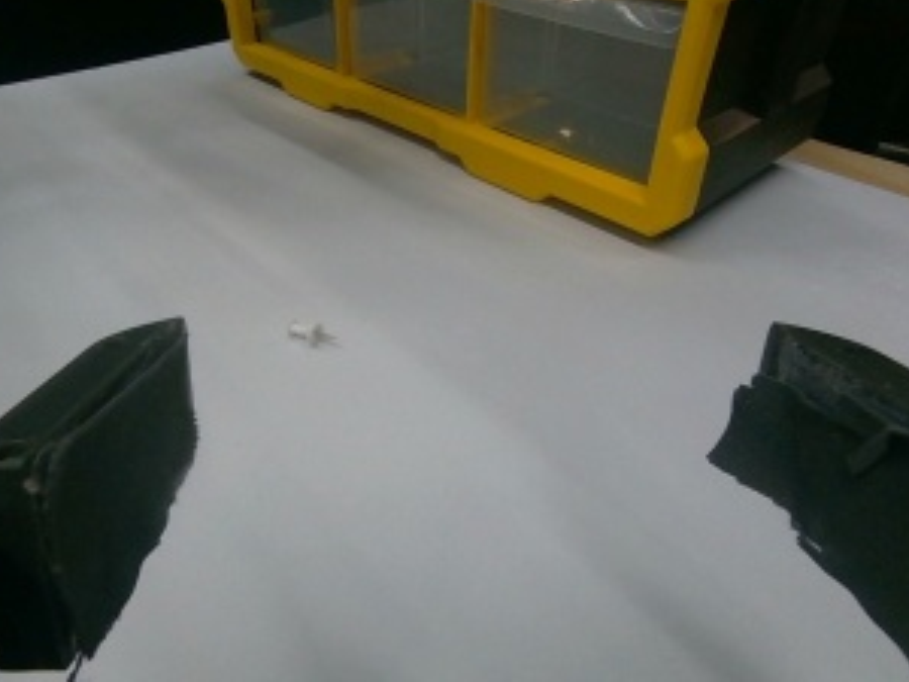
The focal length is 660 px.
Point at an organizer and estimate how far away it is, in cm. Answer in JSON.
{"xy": [613, 83], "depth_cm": 30.0}
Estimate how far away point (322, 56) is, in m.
0.467
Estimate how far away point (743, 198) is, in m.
0.350
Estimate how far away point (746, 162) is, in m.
0.322
